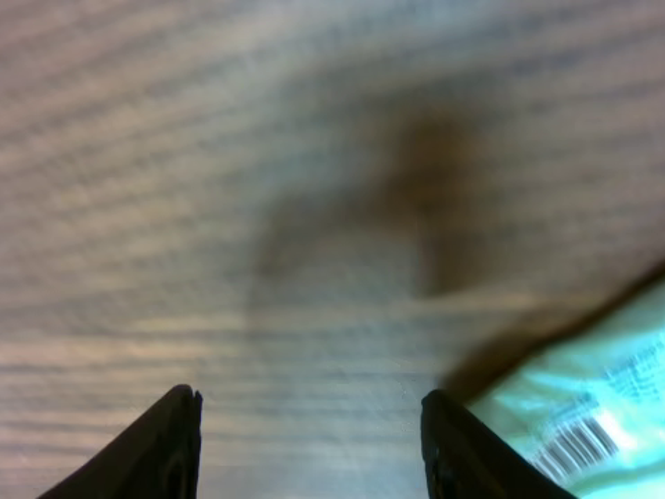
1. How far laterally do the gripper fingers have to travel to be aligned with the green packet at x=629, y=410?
right 82 mm
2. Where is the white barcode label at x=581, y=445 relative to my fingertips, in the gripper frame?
right 72 mm, then down 30 mm, then forward 18 mm
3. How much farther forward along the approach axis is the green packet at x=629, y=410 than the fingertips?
18 mm
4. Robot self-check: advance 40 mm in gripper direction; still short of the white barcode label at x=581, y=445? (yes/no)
no
